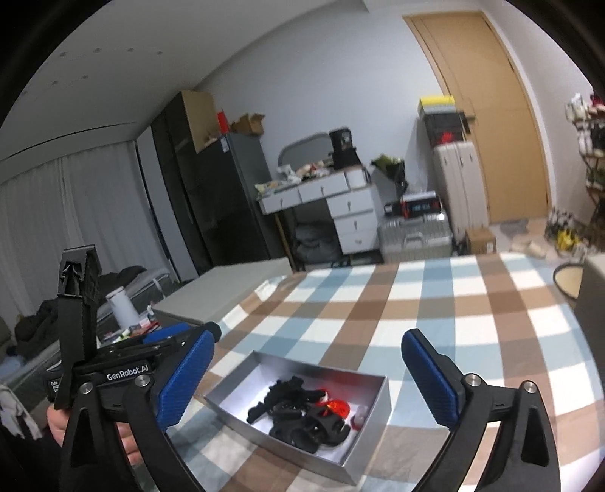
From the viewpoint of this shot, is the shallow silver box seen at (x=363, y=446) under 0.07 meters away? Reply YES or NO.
NO
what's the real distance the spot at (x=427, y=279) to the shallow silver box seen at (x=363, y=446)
approximately 0.4 meters
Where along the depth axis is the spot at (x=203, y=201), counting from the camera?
approximately 2.3 meters
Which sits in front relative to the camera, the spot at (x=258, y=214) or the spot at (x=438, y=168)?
the spot at (x=438, y=168)
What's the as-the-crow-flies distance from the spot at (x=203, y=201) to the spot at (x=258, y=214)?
approximately 0.8 meters
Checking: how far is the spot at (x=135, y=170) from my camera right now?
approximately 2.5 meters
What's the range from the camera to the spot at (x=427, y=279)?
approximately 0.4 meters
